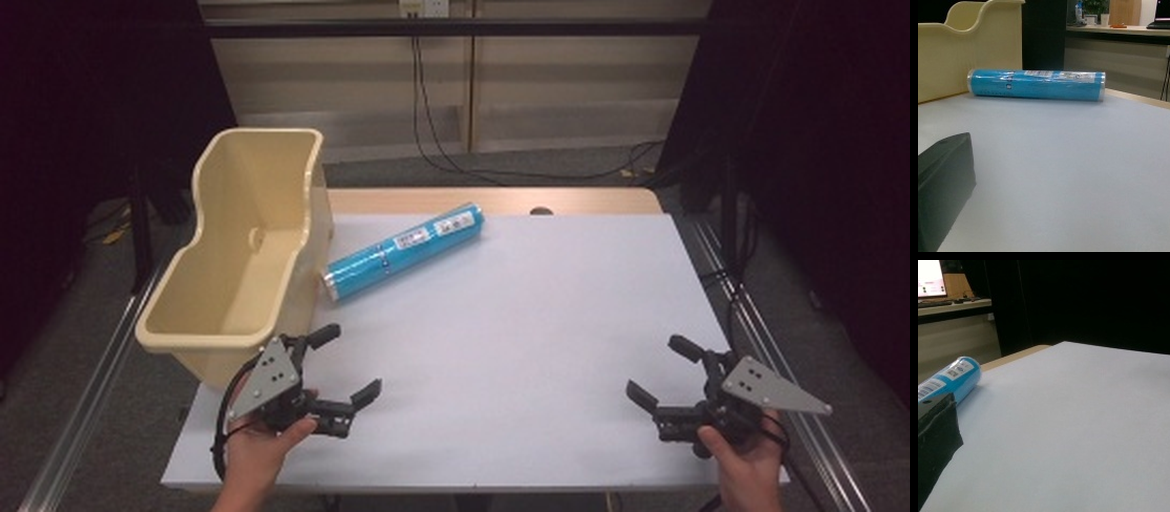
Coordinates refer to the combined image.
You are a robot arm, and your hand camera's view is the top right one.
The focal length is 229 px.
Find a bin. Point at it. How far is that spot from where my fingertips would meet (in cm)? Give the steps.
Where the fingertips would meet: at (1079, 139), depth ≈ 11.2 cm
Bin: at (939, 51), depth ≈ 46.3 cm
Forward = object depth - fingertip depth = 46.3 - 11.2 = 35.1 cm
Right of the fingertips ≈ -25.7 cm
Down from the fingertips ≈ -15.7 cm
Distance = √(forward² + right² + down²) = √(35.1² + (-25.7)² + (-15.7)²) = 46.2 cm
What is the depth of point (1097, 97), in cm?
46.8
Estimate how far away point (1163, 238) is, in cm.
19.0
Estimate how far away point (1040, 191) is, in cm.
24.4
